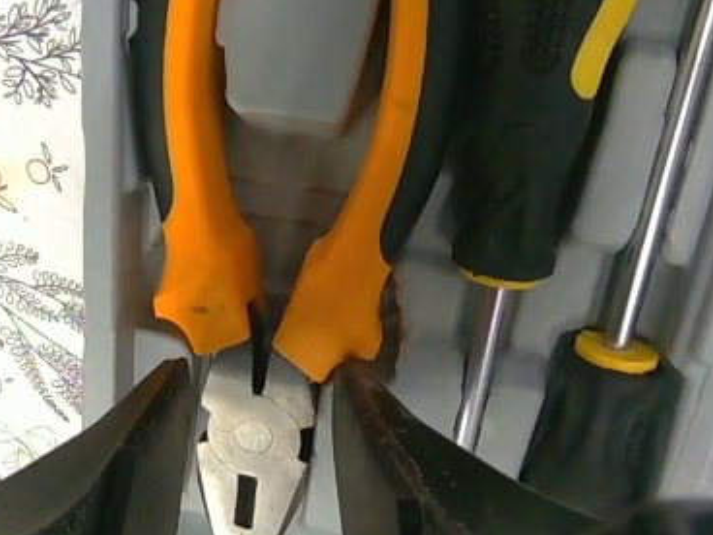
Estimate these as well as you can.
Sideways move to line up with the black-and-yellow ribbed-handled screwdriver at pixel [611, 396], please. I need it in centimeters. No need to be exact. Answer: 6 cm to the right
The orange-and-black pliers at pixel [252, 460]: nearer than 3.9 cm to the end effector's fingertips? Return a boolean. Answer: true
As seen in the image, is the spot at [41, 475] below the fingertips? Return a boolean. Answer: true
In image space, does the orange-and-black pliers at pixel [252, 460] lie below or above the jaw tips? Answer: below
